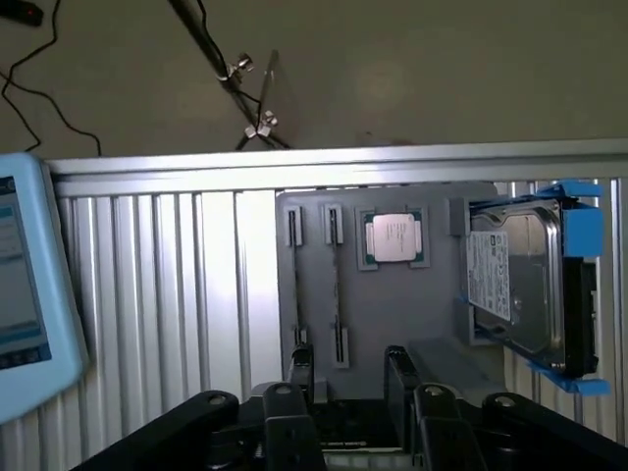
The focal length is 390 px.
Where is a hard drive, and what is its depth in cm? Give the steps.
Pixel: (531, 294)
Edge pixels: (528, 198), (533, 361)
Span in the image = √((533 − 528)² + (361 − 198)²) = 163 px
Actual span ≈ 10.1 cm
Distance from the camera = focal length × actual span ÷ span in the image = 390 × 10.1 ÷ 163 = 24.2 cm
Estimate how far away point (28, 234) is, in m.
0.327
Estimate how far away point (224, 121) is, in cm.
120.4
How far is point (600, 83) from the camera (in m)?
1.197
